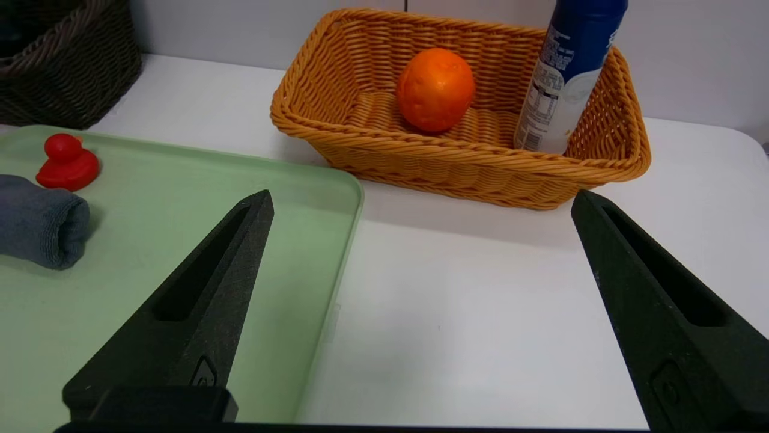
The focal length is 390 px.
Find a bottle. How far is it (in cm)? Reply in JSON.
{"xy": [586, 20], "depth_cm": 26.2}
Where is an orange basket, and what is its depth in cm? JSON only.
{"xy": [334, 107], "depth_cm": 39.9}
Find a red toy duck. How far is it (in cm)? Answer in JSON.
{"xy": [70, 167], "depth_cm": 35.3}
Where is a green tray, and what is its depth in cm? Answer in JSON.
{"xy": [166, 188], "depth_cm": 36.5}
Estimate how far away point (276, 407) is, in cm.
25.5
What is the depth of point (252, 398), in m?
0.258
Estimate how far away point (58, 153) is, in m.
0.345
